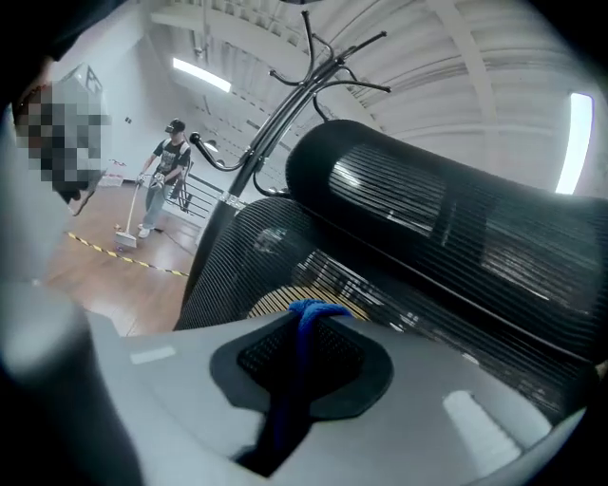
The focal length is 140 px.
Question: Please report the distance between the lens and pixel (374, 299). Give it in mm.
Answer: Around 99mm.

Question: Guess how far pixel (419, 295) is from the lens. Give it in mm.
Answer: Around 85mm.

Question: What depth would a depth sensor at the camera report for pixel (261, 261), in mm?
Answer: Around 160mm.

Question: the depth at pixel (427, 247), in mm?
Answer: Around 84mm.

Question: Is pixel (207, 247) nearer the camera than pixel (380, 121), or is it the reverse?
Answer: Pixel (207, 247).

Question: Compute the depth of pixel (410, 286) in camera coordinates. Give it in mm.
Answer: Around 90mm.

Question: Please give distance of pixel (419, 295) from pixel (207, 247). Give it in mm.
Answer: Around 384mm.

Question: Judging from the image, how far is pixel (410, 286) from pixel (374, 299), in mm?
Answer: Around 29mm.

